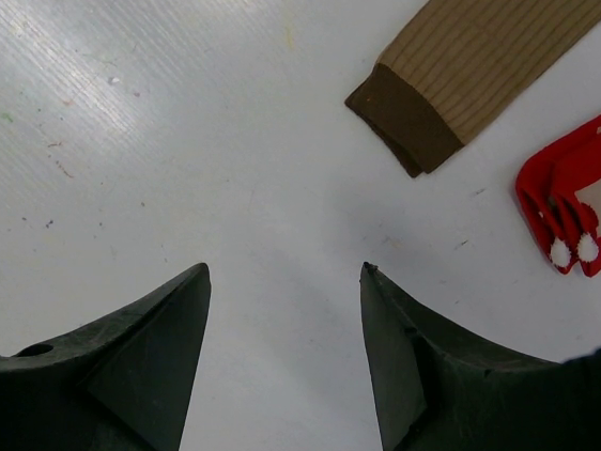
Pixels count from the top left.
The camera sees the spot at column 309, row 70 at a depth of 24.5 centimeters.
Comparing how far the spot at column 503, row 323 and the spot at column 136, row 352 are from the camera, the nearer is the spot at column 136, row 352.
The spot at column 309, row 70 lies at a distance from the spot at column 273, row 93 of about 2.5 centimeters.
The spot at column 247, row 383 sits 31.1 centimeters from the camera.
